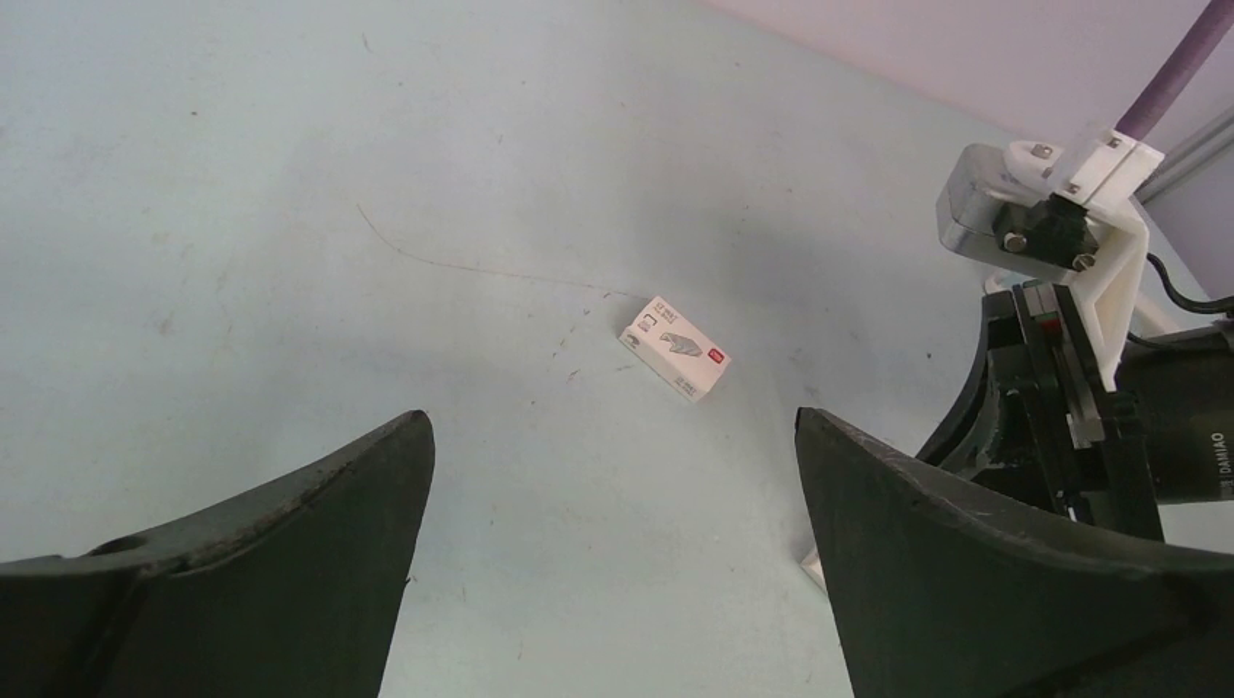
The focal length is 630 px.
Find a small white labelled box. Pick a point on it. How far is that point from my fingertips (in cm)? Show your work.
Where the fingertips would meet: pixel (613, 425), depth ≈ 14.9 cm
Small white labelled box: pixel (661, 335), depth ≈ 33.1 cm
Ahead = object depth − fingertip depth = 33.1 − 14.9 = 18.2 cm
Right of the fingertips ≈ 2.3 cm
Down from the fingertips ≈ -2.6 cm
Straight-line distance = √(ahead² + right² + down²) = √(18.2² + 2.3² + (-2.6)²) = 18.5 cm
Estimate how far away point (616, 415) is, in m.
0.315
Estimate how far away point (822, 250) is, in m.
0.462
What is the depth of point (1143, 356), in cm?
20.8
